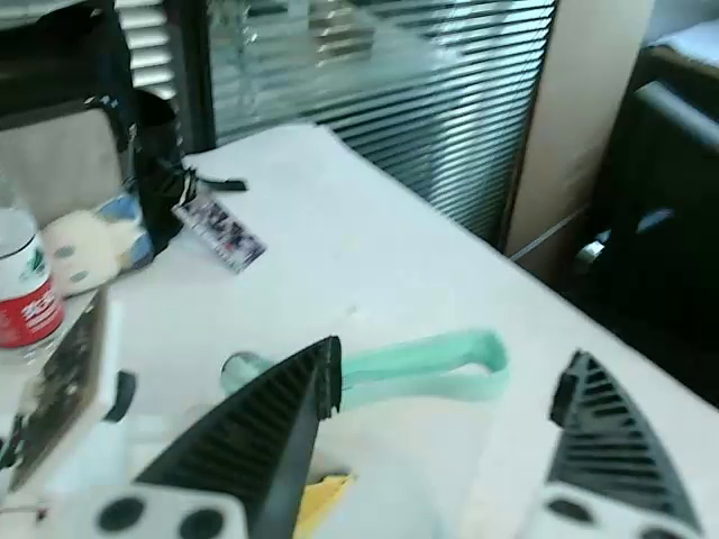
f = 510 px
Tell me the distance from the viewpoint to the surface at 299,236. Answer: 58.4 cm
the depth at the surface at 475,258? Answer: 59.3 cm
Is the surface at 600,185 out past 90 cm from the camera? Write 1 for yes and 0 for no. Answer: 1
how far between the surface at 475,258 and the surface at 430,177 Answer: 53.6 cm
